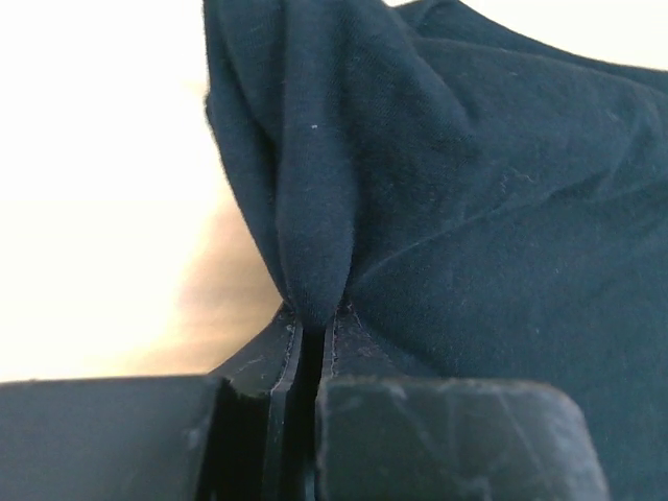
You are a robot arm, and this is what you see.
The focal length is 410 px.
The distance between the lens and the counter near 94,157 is 5 inches.
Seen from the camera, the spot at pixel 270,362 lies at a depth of 3 inches.
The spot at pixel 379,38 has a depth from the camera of 5 inches.
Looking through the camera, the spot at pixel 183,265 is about 6 inches away.
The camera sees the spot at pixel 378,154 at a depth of 6 inches.
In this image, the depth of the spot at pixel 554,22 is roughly 6 inches.
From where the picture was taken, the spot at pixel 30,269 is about 5 inches away.
